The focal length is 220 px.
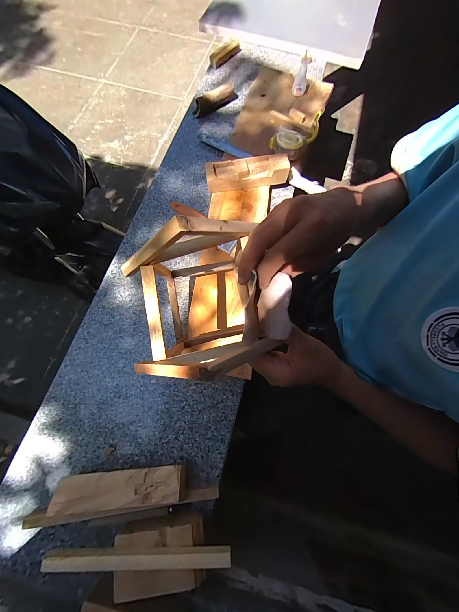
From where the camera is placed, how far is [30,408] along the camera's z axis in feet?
3.563

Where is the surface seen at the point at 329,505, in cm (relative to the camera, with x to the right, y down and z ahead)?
(41.4, 82.6, 92.4)

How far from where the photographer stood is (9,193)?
56.4 centimetres

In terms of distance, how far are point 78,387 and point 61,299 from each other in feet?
3.990

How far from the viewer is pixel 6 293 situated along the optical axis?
4.303 ft

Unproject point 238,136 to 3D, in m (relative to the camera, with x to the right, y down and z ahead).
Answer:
(0.022, -0.393, 0.504)

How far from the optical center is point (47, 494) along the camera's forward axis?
0.316 m

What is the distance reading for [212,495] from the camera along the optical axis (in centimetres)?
30.7

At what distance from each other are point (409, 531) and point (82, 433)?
1.192 m

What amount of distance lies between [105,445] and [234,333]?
25.4 centimetres

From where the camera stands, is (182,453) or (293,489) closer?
(182,453)

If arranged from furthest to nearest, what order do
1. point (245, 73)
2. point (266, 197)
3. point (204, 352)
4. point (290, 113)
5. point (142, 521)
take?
point (245, 73) > point (290, 113) > point (266, 197) > point (142, 521) > point (204, 352)

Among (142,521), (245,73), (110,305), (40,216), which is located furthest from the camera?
(40,216)

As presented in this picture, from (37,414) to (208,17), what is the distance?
106.3cm

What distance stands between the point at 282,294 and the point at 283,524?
899 mm

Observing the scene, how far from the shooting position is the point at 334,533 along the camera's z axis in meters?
0.720

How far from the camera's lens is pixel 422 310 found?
0.208 m

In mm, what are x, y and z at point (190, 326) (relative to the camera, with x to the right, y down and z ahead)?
(-65, 34, 366)

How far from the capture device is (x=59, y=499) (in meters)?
0.278

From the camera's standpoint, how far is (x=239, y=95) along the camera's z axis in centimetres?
54.6

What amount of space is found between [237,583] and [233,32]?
1.172m

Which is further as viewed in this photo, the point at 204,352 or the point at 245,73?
the point at 245,73

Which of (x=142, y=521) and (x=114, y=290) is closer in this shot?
(x=142, y=521)
